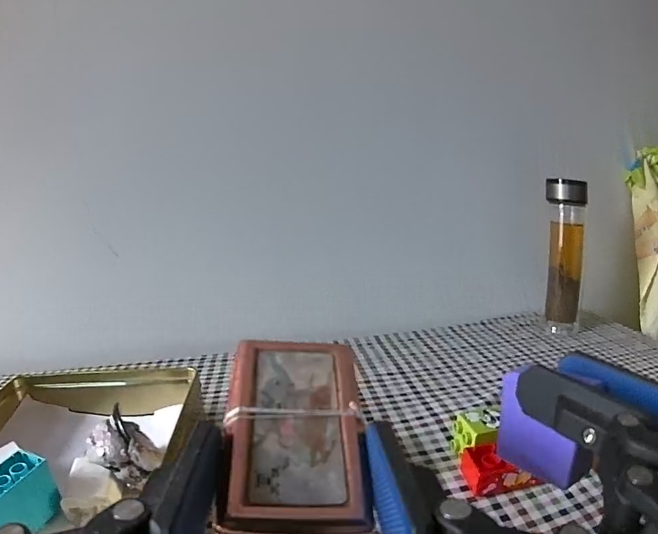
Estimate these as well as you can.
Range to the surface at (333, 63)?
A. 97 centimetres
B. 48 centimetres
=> B
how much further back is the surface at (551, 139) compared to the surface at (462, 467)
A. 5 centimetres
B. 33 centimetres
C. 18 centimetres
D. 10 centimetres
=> B
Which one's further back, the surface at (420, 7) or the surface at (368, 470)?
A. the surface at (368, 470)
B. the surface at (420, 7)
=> B
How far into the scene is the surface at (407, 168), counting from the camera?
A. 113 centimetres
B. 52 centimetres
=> B
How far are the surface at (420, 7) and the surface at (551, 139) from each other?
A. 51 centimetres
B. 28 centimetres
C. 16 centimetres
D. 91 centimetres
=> B
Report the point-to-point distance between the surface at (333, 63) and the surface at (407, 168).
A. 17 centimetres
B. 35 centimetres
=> A
